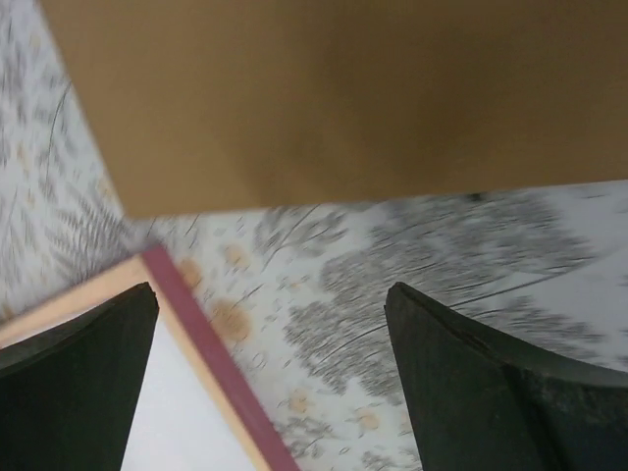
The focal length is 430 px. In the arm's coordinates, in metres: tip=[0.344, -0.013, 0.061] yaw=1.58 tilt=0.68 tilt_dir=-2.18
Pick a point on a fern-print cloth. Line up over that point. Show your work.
Fern-print cloth: at (554, 260)
Spot straight below the gripper: (341, 228)
Offset right in the picture ~ 0.082 m
Offset up in the picture ~ 0.009 m (measured parallel to the ground, though from here the point appears below the landing spot)
Picture right, in the arm's axes = (cos(yaw), sin(yaw)) = (cos(1.58), sin(1.58)) = (-0.009, 1.000)
Picture up, in the arm's axes = (-sin(yaw), cos(yaw)) = (-1.000, -0.009)
Move = offset right * picture right + offset up * picture up = 0.082 * (-0.009, 1.000) + 0.009 * (-1.000, -0.009) = (-0.010, 0.082) m
New position = tip + move = (0.344, -0.013) + (-0.010, 0.082) = (0.334, 0.069) m
Distance to move = sqrt((-0.010)**2 + 0.082**2) = 0.083 m
Lined up already (within 0.02 m)? 0.083 >= 0.02, so no
